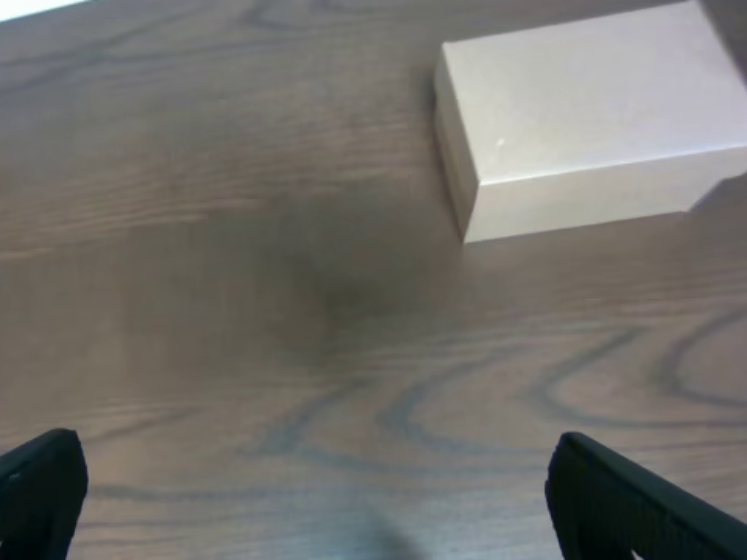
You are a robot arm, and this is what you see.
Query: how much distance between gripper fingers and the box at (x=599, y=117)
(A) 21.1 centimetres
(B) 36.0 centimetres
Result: (B)
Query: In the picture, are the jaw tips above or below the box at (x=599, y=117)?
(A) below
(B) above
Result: (A)
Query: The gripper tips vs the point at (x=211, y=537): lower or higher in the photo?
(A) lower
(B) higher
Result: (B)
